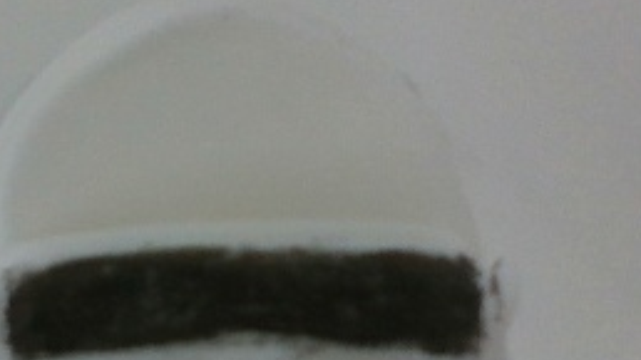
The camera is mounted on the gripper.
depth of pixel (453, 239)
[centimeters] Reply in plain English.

In camera coordinates, pixel (453, 239) has a depth of 21.9 centimeters.

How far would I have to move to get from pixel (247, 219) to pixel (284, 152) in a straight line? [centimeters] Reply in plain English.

Pixel (247, 219) and pixel (284, 152) are 1.1 centimeters apart.

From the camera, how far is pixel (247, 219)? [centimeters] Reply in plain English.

In camera coordinates, pixel (247, 219) has a depth of 9.8 centimeters.

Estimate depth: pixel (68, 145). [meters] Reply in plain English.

Pixel (68, 145) sits 0.107 meters from the camera.

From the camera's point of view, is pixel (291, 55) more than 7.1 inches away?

no

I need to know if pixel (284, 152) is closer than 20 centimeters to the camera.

yes

